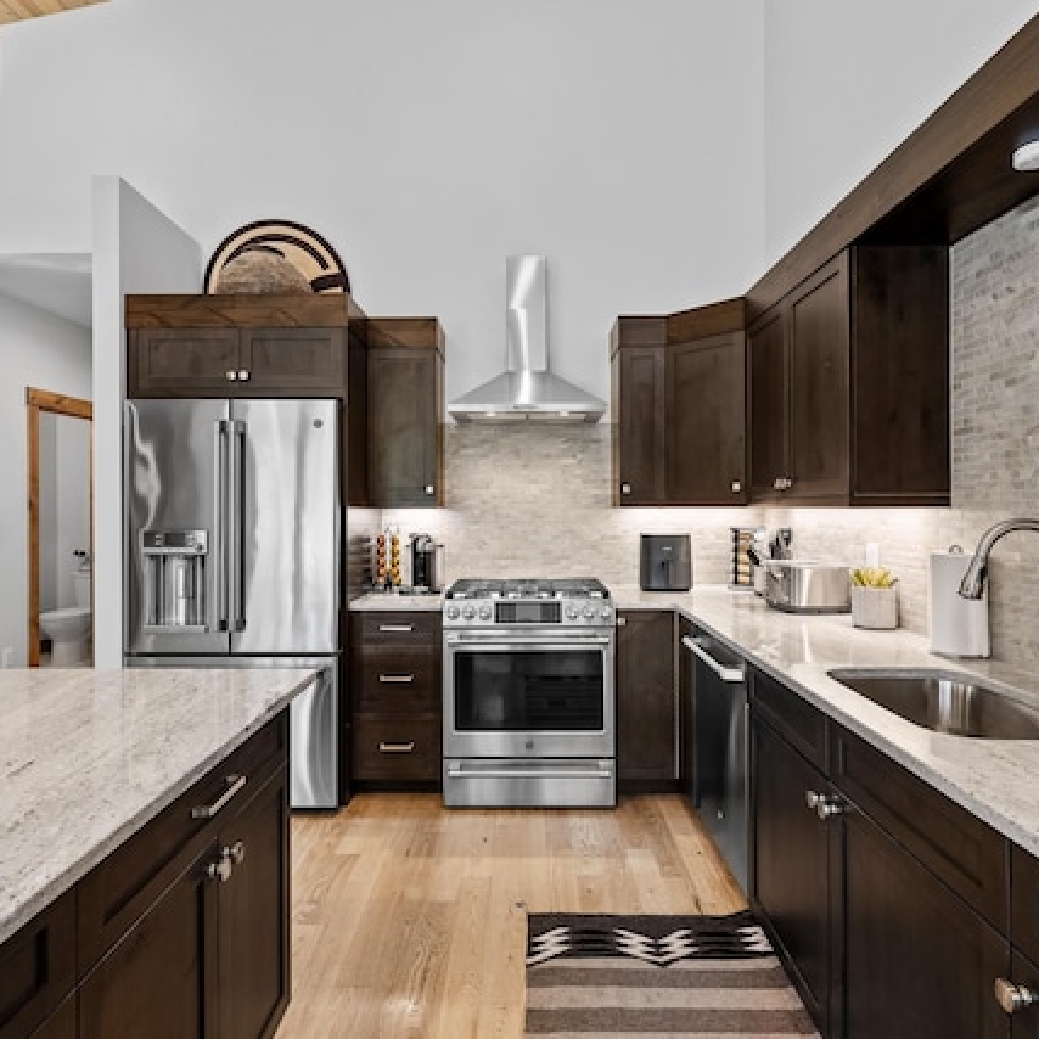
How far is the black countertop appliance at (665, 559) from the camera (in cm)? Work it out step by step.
Opposite edges: (665, 533), (665, 592)
True size: about 30.4 cm
Size in the image = 592 - 533 = 59 px
Focal length: about 780 px
Depth = focal length * true size / size in the image = 780 * 30.4 / 59 = 401.9 cm
